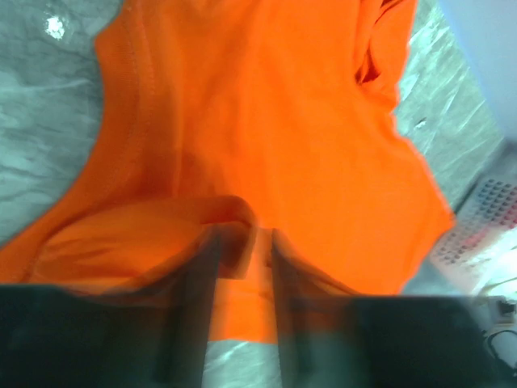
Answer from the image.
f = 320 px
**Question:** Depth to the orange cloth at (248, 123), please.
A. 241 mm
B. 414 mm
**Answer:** A. 241 mm

